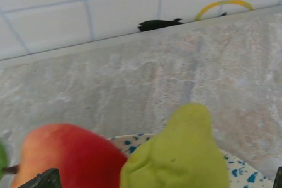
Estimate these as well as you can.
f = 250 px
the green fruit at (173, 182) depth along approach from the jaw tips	18mm
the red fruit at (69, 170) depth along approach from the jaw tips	32mm
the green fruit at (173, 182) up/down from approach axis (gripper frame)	down by 19mm
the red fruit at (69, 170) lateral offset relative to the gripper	left by 54mm
